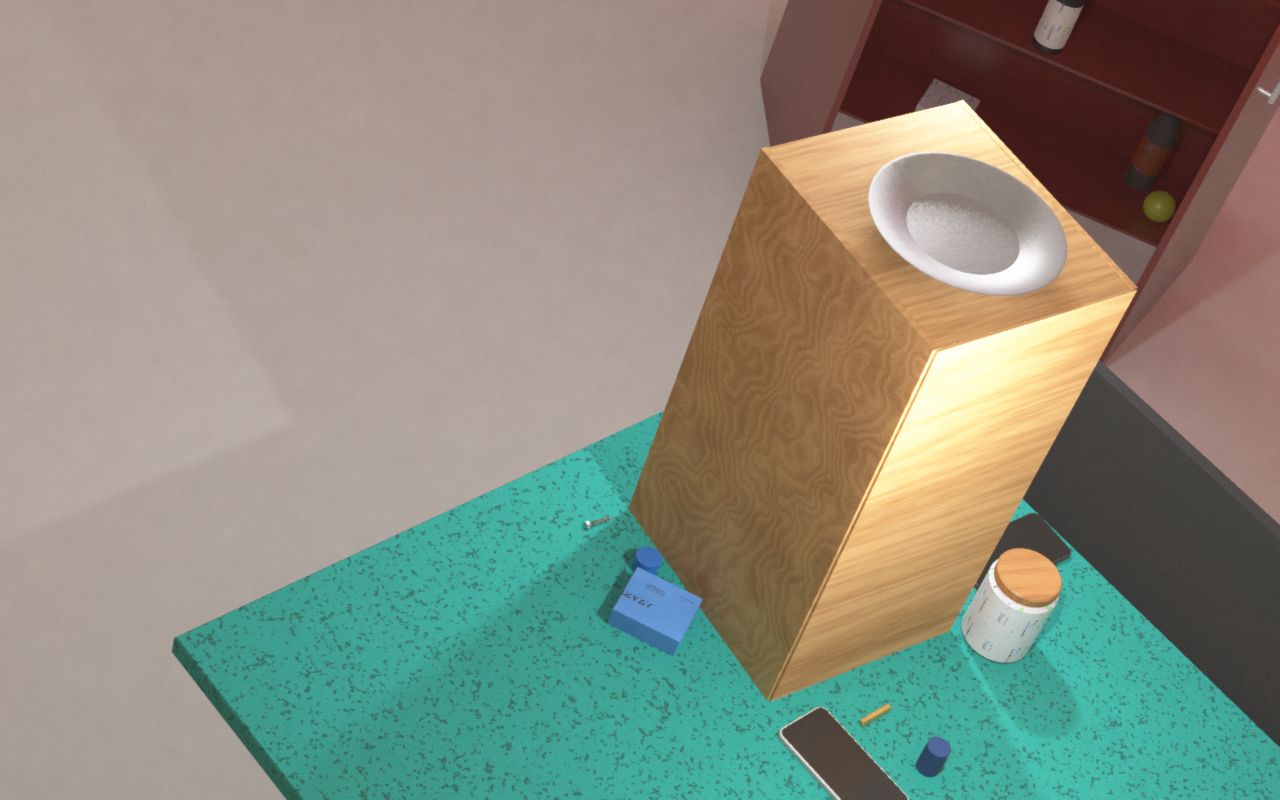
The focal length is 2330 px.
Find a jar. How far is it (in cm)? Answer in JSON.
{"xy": [1012, 605], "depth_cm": 274.1}
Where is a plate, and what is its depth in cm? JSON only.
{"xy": [967, 224], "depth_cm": 242.3}
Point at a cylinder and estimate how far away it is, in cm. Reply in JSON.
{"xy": [647, 560], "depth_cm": 275.8}
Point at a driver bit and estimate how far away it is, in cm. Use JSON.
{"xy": [874, 715], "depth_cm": 270.0}
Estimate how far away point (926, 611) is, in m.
2.746
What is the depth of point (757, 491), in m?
2.596
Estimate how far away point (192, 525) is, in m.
3.481
